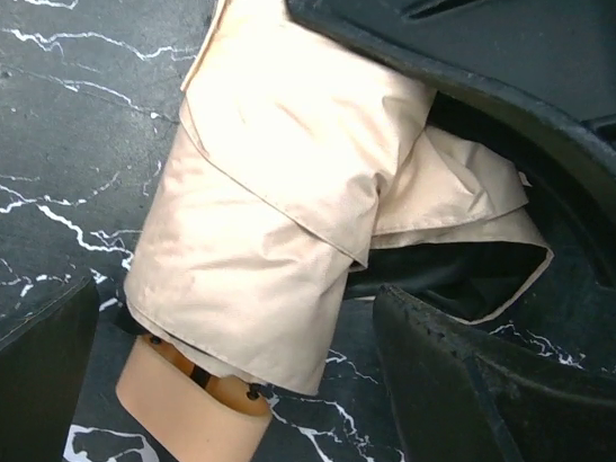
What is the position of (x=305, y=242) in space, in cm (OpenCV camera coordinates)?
(-0.1, 0.3, 13.0)

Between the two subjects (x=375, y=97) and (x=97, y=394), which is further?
(x=97, y=394)

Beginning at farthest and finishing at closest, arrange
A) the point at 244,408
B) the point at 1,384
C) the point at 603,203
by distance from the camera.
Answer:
the point at 244,408 → the point at 603,203 → the point at 1,384

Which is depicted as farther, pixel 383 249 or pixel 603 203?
pixel 383 249

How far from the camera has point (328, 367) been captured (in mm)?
189

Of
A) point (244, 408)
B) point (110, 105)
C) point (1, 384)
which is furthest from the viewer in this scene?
point (110, 105)

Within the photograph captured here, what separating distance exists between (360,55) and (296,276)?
2.39 inches

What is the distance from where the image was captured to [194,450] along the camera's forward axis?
13.7 cm

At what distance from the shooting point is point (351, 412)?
193 mm

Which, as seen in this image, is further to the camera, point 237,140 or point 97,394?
point 97,394

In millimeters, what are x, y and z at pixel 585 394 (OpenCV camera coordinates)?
(38, 23, 73)

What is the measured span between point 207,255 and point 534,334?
0.144 m

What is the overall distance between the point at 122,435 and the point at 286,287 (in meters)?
0.099

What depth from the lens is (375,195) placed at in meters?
0.137

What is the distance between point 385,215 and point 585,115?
0.181 ft

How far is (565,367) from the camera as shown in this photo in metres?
0.091

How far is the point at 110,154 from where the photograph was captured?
0.540ft

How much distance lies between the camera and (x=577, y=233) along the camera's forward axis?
0.509 ft

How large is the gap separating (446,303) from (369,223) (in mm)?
56

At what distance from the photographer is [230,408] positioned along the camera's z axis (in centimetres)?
13.9

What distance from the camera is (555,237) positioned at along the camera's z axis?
0.670 ft

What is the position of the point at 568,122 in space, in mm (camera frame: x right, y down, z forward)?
(52, -22, 105)

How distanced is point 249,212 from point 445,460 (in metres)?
0.072
